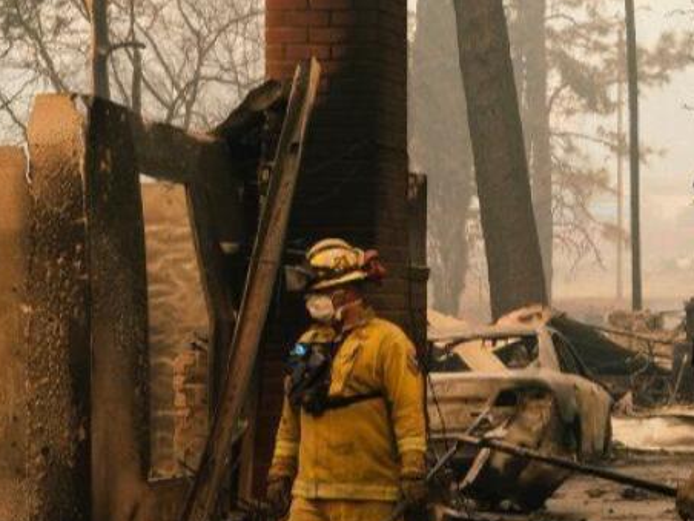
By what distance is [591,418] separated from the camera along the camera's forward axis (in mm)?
17217

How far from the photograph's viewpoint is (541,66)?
2684 inches

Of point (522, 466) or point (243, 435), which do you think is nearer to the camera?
point (243, 435)

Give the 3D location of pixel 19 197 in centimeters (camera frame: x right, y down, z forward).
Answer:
(-142, -27, 931)

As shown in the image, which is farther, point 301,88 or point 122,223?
point 301,88

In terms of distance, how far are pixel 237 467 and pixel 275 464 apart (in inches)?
63.3

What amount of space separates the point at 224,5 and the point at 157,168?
4836cm

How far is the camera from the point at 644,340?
3172 centimetres

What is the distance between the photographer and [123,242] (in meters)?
9.61

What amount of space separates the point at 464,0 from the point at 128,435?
17.4 metres

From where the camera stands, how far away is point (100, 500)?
30.5ft

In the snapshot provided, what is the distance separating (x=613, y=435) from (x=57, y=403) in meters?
15.2

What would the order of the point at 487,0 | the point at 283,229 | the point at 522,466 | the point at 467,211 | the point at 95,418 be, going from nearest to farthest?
the point at 95,418 → the point at 283,229 → the point at 522,466 → the point at 487,0 → the point at 467,211

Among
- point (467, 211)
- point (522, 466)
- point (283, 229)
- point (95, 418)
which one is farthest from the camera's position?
point (467, 211)

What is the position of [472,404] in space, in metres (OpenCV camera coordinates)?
(0.89, 1.03, 15.30)

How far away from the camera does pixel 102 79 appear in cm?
2393

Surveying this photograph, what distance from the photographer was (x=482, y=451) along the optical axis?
14.6 meters

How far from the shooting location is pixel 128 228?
9.65m

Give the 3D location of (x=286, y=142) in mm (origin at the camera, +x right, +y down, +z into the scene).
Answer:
(-323, -629, 11412)

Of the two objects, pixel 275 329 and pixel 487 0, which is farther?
pixel 487 0

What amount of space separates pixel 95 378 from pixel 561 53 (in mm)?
67668

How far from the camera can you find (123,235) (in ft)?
31.5

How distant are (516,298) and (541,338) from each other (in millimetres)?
7432
